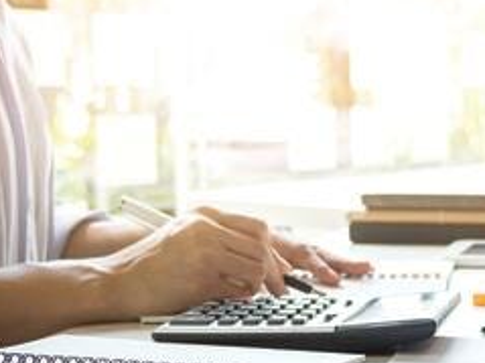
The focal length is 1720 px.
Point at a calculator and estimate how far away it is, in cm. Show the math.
Location: (313, 323)
Endpoints: (155, 331), (455, 303)
Span in pixels = √((455 − 155)² + (331 − 303)²) = 301 px
Real span ≈ 17.1 cm
Depth = focal length × real span / span in pixels = 1720 × 17.1 / 301 = 97.7 cm
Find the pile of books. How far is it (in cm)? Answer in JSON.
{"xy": [441, 218], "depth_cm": 138.4}
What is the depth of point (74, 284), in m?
1.05
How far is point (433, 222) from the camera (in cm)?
138.6
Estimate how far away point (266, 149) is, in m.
1.84
